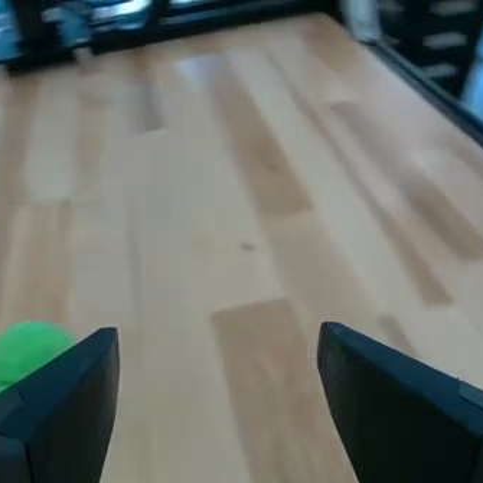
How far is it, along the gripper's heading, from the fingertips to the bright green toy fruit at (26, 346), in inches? 4.0 in
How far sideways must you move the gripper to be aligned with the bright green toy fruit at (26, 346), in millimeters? Left 82 mm
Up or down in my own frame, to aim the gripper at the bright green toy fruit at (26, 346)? Down
